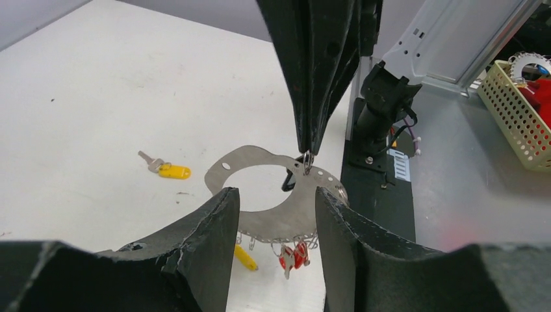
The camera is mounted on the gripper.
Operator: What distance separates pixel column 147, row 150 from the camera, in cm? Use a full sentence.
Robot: In this image, the depth of pixel column 147, row 150 is roughly 46 centimeters.
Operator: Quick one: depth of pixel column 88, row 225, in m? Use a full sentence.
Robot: Pixel column 88, row 225 appears at a camera distance of 0.37 meters.
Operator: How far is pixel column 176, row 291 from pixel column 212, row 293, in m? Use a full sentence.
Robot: The estimated distance from pixel column 212, row 293 to pixel column 176, row 291 is 0.03 meters.
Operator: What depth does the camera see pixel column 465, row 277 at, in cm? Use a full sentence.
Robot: The range from the camera to pixel column 465, row 277 is 3 centimeters.
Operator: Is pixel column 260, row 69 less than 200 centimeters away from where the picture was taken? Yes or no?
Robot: Yes.
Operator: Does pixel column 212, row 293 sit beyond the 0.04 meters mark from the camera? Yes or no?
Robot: Yes.
